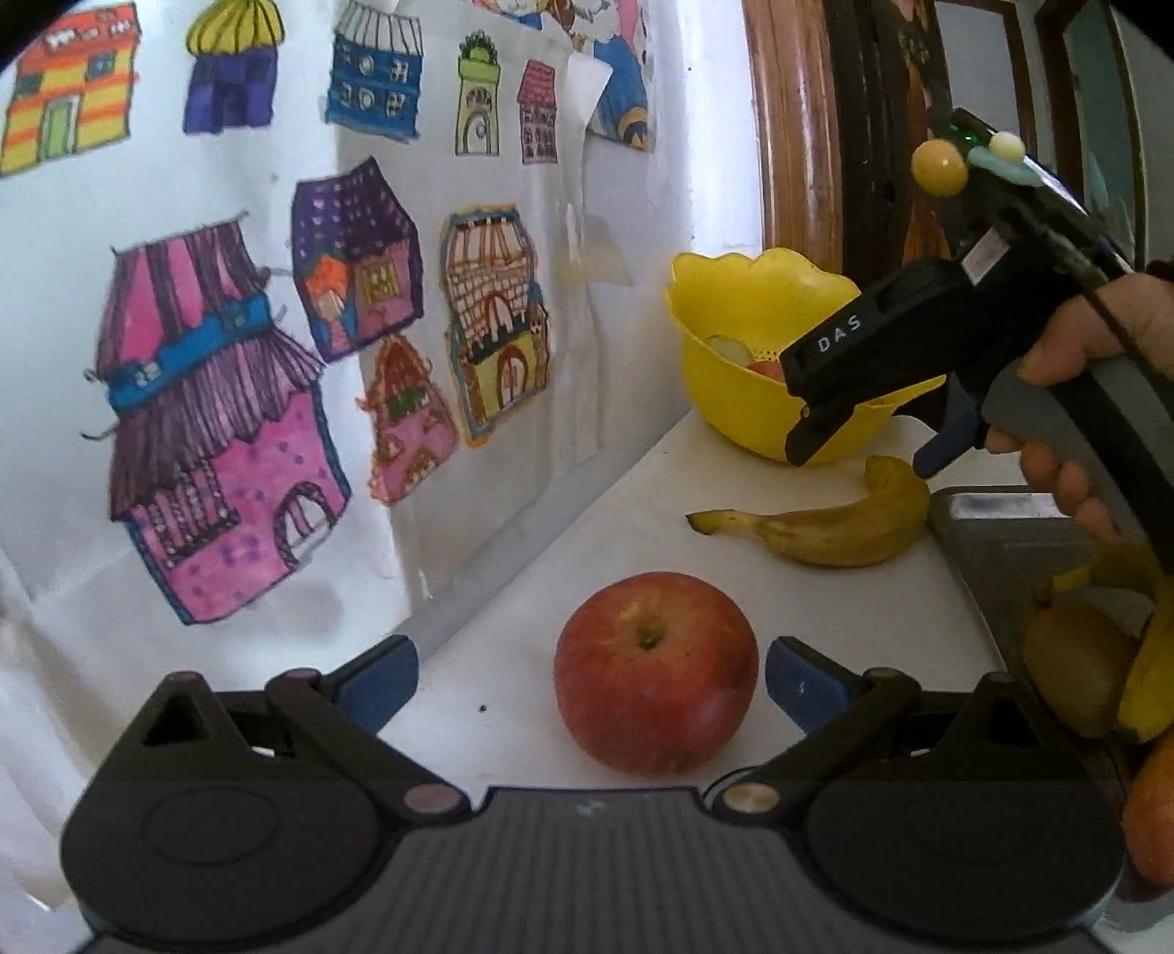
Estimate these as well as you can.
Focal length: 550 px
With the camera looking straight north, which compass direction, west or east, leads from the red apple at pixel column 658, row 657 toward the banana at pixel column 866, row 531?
east
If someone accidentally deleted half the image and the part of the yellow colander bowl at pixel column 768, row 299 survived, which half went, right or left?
left
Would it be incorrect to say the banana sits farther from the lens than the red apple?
no
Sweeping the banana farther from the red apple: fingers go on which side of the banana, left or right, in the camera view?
left
